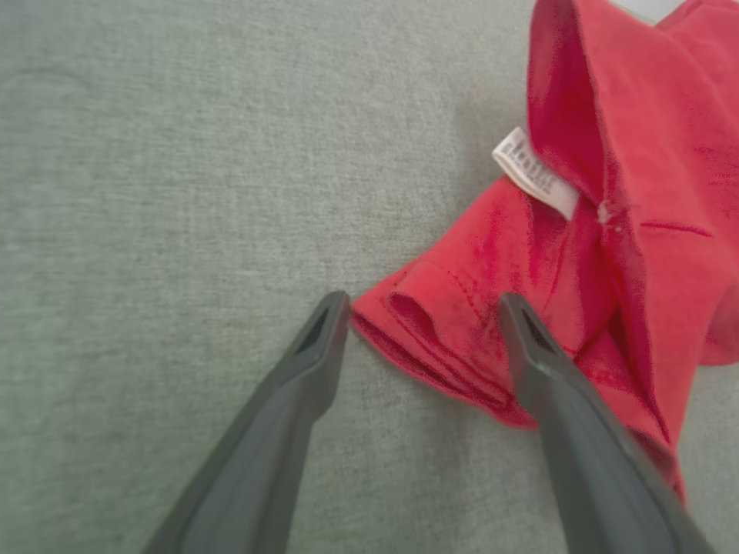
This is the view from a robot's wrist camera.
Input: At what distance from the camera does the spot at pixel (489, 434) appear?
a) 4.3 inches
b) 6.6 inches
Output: a
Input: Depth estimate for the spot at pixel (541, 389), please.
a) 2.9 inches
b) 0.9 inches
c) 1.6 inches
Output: a
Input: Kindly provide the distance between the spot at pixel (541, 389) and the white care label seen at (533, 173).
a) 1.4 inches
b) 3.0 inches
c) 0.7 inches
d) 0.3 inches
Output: b
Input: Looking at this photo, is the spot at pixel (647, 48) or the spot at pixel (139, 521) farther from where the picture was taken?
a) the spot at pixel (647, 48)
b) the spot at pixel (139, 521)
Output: a
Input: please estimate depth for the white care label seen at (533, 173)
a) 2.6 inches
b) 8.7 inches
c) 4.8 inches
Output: c
